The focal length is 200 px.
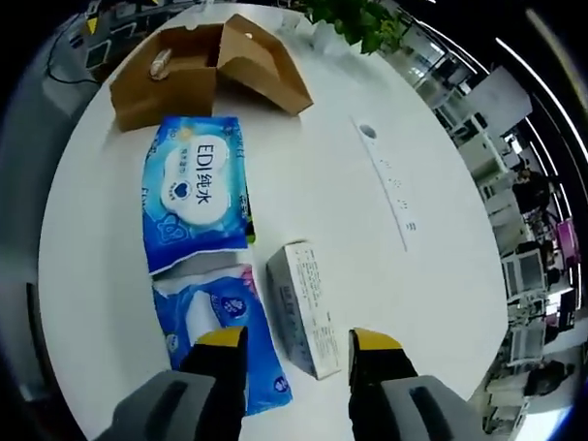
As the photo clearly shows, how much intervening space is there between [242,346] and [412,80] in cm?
541.2

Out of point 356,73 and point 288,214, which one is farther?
point 356,73

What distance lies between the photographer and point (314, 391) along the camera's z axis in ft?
0.560

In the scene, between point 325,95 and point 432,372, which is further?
point 325,95

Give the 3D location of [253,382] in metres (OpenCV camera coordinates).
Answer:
(-0.031, 0.119, 0.115)

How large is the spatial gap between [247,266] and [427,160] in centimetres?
51.9

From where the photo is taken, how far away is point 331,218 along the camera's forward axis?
0.868 feet

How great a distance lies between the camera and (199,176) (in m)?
0.190

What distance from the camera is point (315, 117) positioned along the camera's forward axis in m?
0.340

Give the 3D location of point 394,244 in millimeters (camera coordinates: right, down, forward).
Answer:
(154, 35, 286)

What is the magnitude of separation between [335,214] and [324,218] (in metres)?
0.018

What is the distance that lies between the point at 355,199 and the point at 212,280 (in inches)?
8.88

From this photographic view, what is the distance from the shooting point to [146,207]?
0.163 meters

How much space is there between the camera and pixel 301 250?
0.165 metres

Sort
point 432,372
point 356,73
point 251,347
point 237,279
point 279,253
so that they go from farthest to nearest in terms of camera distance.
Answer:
point 356,73
point 432,372
point 279,253
point 237,279
point 251,347

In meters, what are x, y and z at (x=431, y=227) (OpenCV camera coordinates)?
(0.270, 0.009, 0.339)

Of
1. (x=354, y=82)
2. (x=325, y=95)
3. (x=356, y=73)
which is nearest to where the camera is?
(x=325, y=95)

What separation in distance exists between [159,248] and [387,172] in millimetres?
372

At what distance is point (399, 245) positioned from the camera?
289 mm

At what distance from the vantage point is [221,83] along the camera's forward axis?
0.308 m

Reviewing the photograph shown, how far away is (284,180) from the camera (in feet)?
0.863

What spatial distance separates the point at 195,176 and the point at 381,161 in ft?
1.047

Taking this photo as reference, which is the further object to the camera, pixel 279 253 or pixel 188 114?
pixel 188 114
